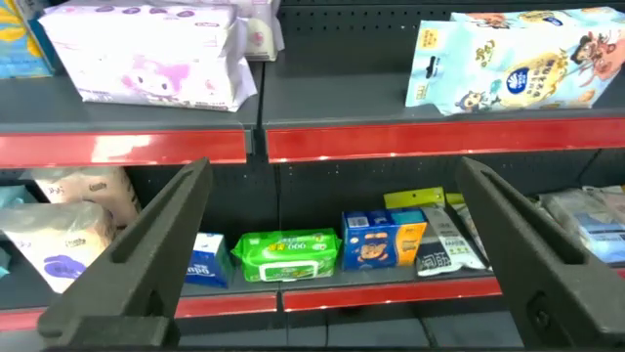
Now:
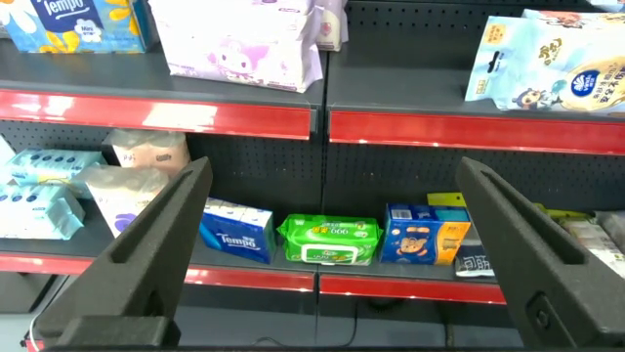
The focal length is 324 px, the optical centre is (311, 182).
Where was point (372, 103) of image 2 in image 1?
[311, 117]
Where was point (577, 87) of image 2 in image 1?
[512, 85]
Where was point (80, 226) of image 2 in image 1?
[5, 273]
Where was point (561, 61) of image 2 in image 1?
[495, 61]
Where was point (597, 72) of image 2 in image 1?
[527, 69]
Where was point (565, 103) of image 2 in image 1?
[504, 101]
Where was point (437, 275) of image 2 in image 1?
[401, 277]
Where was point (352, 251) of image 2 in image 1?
[312, 265]
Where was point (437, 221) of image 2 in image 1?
[393, 225]
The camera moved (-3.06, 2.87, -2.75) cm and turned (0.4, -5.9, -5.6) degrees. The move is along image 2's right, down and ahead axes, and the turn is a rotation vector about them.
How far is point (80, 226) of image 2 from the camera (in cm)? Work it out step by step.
In image 1: (5, 273)
Lens distortion: small
With the camera's turn undone = (5, 273) rotated by (-0.4, 5.9, 5.6) degrees = (56, 241)
Parallax in x = 56 - 80 = -24 px
Pixels from centre = 56 - 311 = -255 px
Depth = (focal length * move right - pixels from centre * move ahead) / parallax = (324 * (-3.06) - (-255) * (-2.75)) / (-24) = (-991.44 - 701.25) / (-24) = -1692.69 / (-24) = 70.5 cm
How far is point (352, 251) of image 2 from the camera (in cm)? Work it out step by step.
In image 1: (312, 265)
Lens distortion: small
With the camera's turn undone = (312, 265) rotated by (-0.4, 5.9, 5.6) degrees = (337, 269)
Parallax in y = 269 - 251 = 18 px
Pixels from centre = 269 - 182 = 87 px
Depth = (focal length * move down - pixels from centre * move ahead) / parallax = (324 * 2.87 - 87 * (-2.75)) / 18 = (929.88 - (-239.25)) / 18 = 1169.13 / 18 = 65.0 cm
